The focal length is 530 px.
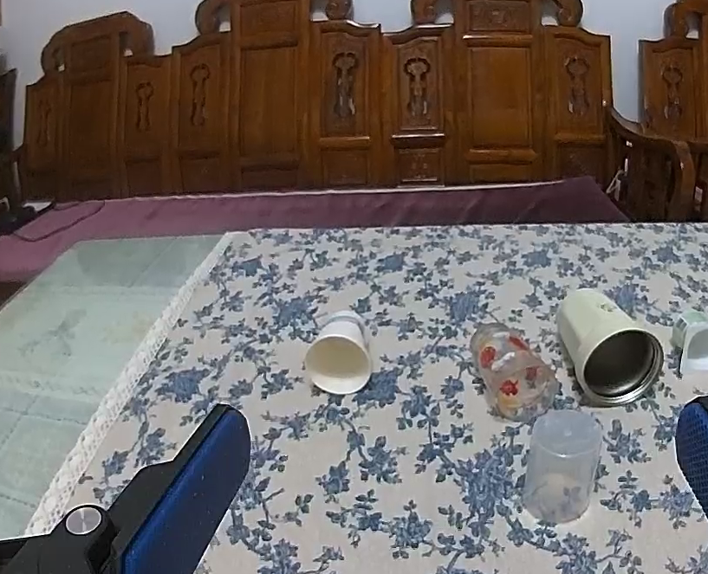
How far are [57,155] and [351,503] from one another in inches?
73.42

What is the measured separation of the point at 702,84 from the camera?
1.34 m

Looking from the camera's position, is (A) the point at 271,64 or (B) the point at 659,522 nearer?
(B) the point at 659,522

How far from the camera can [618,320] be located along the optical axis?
48.7 centimetres

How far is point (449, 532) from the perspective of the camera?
1.294ft

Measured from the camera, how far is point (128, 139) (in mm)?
1704

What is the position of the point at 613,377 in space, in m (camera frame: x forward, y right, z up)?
(0.510, 0.269, -0.100)

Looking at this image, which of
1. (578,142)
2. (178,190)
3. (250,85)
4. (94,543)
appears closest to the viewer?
(94,543)

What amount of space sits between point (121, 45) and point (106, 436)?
1.58m

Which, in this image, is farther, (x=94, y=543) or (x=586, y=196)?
(x=586, y=196)

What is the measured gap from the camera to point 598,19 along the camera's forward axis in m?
1.39

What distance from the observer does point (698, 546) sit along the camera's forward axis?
32.7cm

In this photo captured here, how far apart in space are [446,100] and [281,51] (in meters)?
0.55

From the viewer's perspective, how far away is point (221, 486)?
0.348ft

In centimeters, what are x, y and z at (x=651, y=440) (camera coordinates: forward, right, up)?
(44.5, 28.1, -15.5)

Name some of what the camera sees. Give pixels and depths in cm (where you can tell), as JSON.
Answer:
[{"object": "white paper cup", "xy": [338, 354], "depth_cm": 55.9}, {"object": "small white cup", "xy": [702, 344], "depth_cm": 50.7}, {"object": "clear plastic cup", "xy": [561, 478]}, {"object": "cream steel-lined mug", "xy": [609, 358], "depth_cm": 51.5}, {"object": "carved wooden bench", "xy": [328, 119], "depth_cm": 158.2}]

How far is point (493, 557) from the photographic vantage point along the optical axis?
36.8 centimetres

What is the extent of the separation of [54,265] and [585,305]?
0.98 metres
